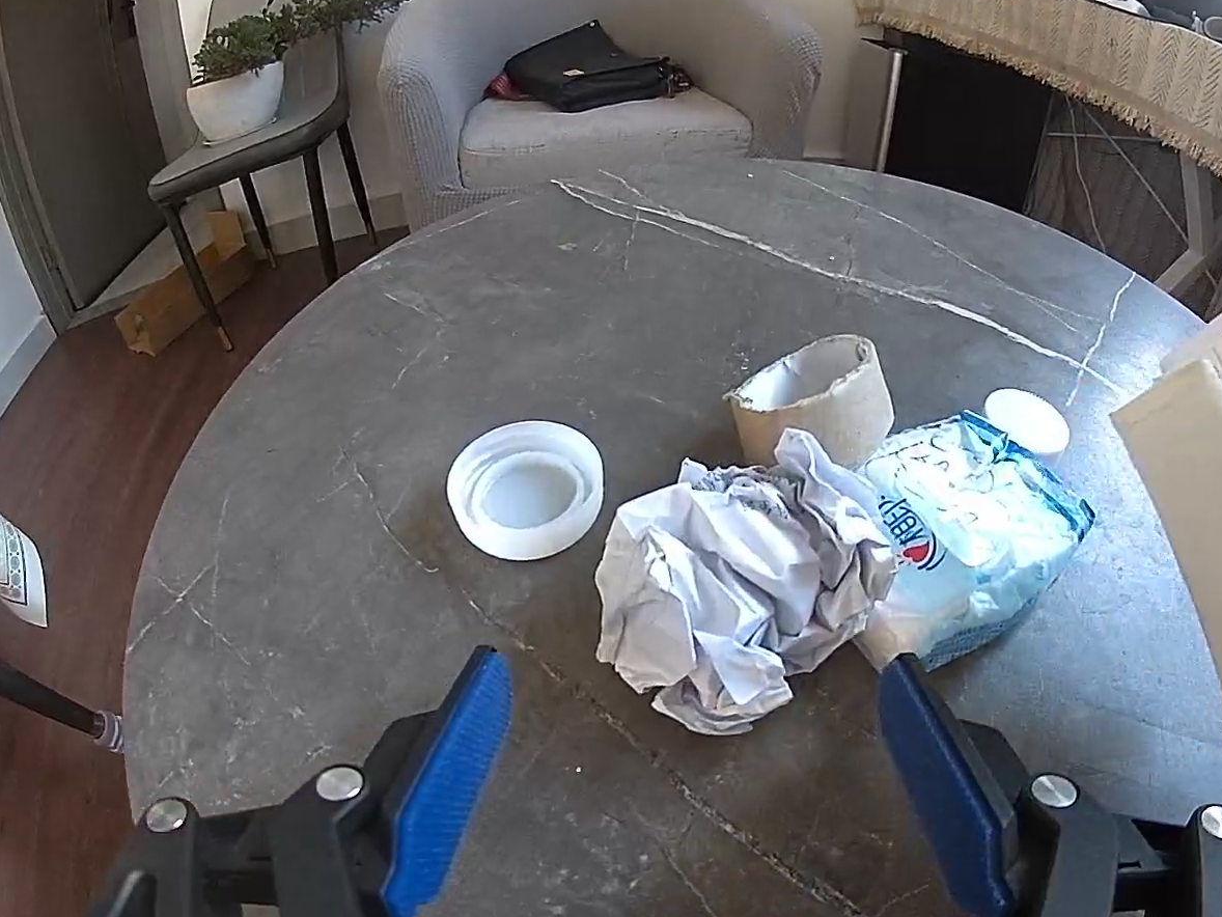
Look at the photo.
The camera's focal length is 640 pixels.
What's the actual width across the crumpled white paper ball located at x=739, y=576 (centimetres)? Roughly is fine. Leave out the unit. 6
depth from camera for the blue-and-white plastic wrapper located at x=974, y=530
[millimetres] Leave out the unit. 137
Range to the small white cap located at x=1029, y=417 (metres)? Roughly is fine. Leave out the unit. 0.18
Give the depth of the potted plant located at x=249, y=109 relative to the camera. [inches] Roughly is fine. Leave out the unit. 34
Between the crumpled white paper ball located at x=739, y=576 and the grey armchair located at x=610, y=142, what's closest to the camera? crumpled white paper ball
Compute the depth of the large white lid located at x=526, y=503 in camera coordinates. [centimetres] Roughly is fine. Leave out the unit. 16
